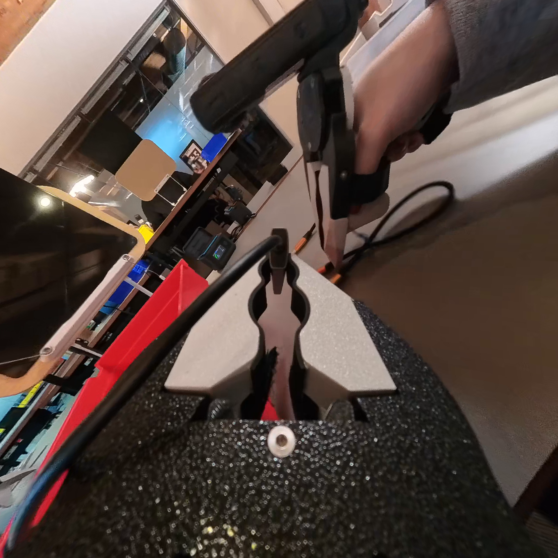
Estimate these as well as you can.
### Compute the depth of the surface at (115, 271) in camera coordinates. I need it in millimetres. Digits only.
438

### Roughly how far is the surface at (274, 358) from the surface at (279, 336) in the actual scene? I need it in millimetres. Digits only.
26

### Find the distance between the surface at (395, 329) and the surface at (130, 18). I need it in millimetres. Digits only.
4609

